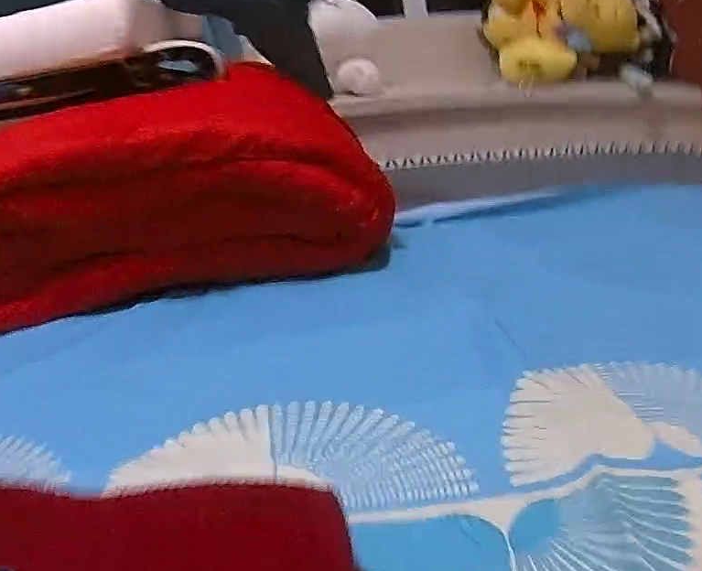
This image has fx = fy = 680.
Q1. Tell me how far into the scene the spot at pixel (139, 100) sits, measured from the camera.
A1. 79.6 cm

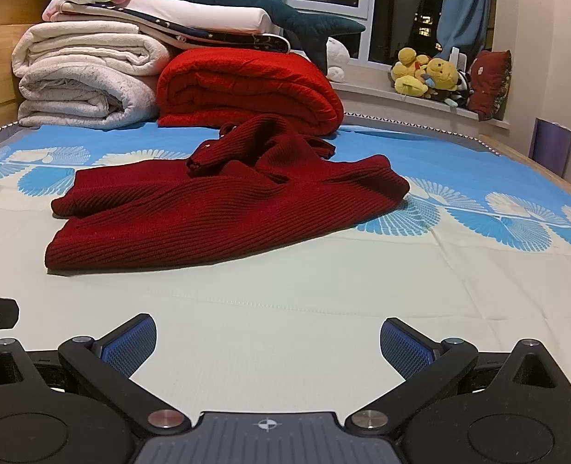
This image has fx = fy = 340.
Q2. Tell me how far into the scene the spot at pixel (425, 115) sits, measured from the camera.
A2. 147.9 cm

